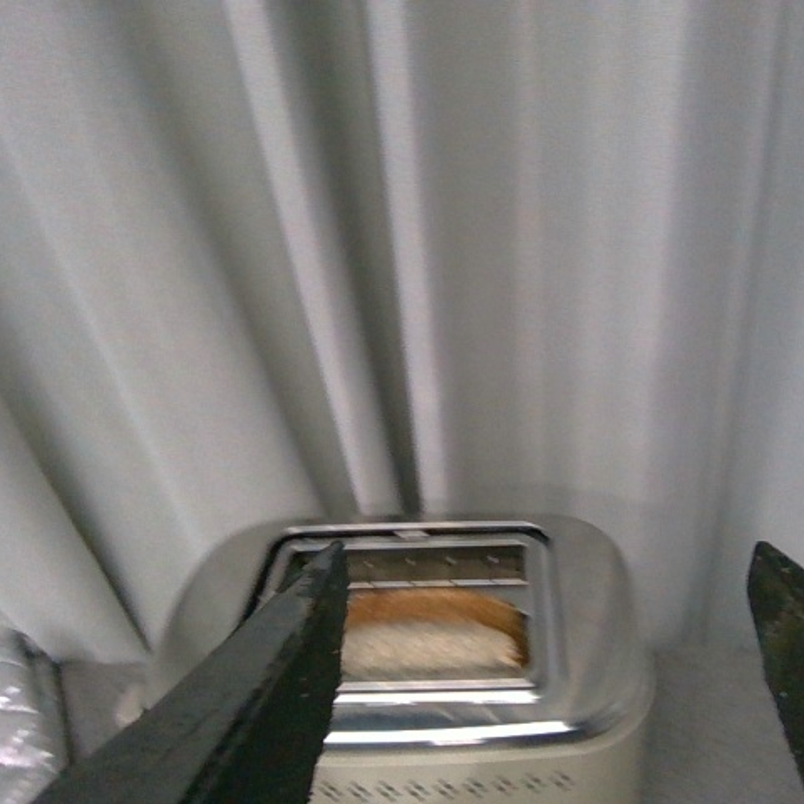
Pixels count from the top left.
The sideways and vertical offset from the gripper's axis to the toaster at 582,670 is 39 mm right and 192 mm down.
The sideways and vertical offset from the gripper's axis to the bread at 431,633 is 32 mm left and 172 mm down.
